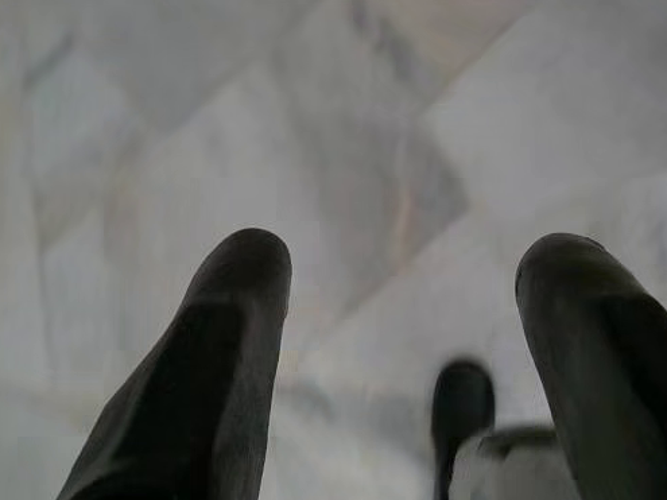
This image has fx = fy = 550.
point-to-point distance pixel (213, 150)–pixel (427, 469) (m) ... 0.47
pixel (390, 135) ↔ pixel (124, 183) distance (m) ... 0.36
pixel (124, 183) depth (m) ... 0.75
pixel (65, 285) z-depth (m) ... 0.73
estimated depth of pixel (427, 469) (m) ... 0.62
pixel (229, 15) depth value (m) ... 0.77
dist pixel (229, 15) to pixel (456, 96) (m) ... 0.35
pixel (390, 135) distance from viewpoint (m) ... 0.66
